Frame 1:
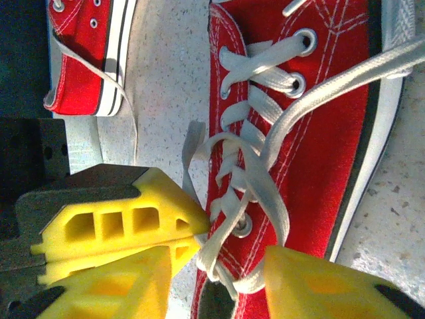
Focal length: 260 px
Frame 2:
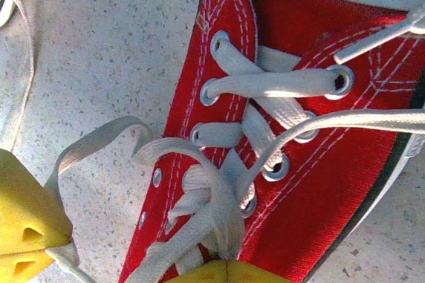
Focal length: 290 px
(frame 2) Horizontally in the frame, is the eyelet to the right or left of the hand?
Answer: Right.
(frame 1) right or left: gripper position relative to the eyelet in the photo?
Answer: Left.
